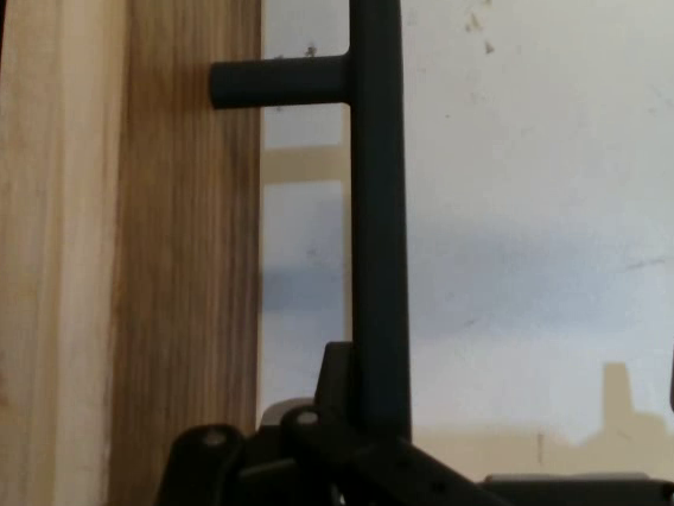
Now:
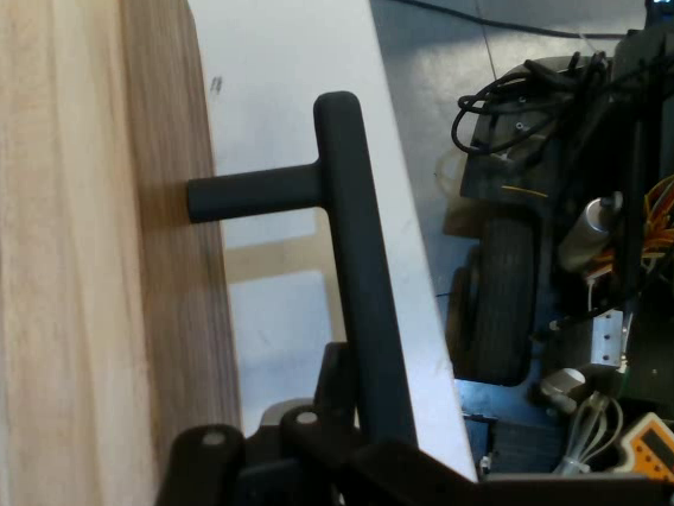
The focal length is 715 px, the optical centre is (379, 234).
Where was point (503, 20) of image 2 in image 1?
out of view
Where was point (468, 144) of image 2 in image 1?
out of view
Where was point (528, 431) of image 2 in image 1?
out of view
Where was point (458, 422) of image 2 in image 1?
out of view
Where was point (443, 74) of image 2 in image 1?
out of view
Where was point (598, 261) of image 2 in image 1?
out of view
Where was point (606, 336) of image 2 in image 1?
out of view
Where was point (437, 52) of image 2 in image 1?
out of view
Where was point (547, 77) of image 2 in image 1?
out of view
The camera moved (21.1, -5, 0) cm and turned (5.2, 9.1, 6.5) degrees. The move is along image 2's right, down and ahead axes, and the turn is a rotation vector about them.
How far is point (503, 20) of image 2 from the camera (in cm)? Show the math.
Match in image 1: out of view, so can't triangulate
Estimated depth ≈ 96.1 cm
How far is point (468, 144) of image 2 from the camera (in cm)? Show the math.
Match in image 1: out of view, so can't triangulate
Estimated depth ≈ 87.4 cm
